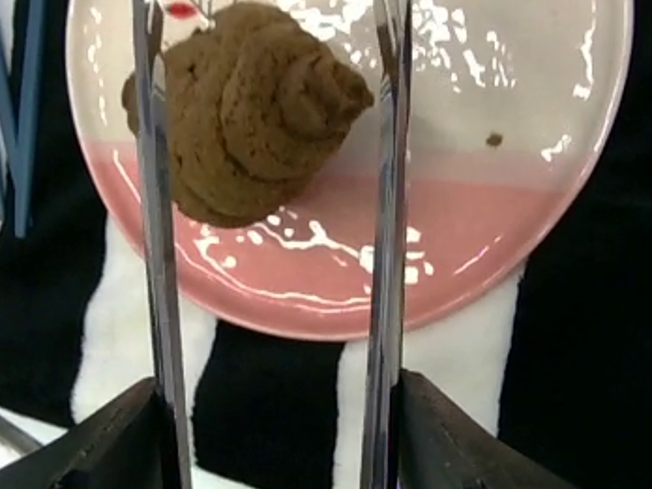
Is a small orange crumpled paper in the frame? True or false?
false
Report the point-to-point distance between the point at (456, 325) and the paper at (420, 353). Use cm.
no paper in view
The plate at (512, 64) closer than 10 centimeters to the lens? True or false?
false
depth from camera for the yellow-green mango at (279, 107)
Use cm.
no yellow-green mango in this image
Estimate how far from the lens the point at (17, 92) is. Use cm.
32.4 centimeters
